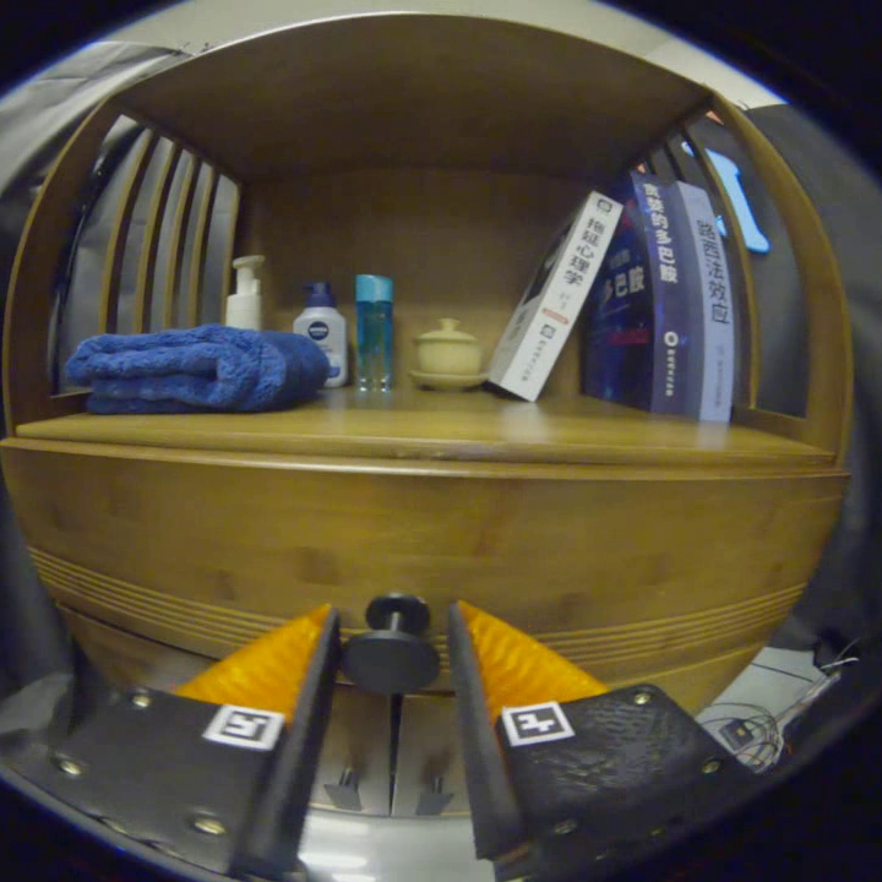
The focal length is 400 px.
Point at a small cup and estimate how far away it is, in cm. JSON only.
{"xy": [447, 347], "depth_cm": 37.5}
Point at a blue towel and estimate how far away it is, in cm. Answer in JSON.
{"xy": [202, 369], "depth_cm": 21.4}
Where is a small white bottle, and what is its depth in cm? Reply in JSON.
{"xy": [322, 326], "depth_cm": 41.8}
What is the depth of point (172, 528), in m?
0.156
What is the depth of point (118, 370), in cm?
21.1
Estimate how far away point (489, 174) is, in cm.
41.3
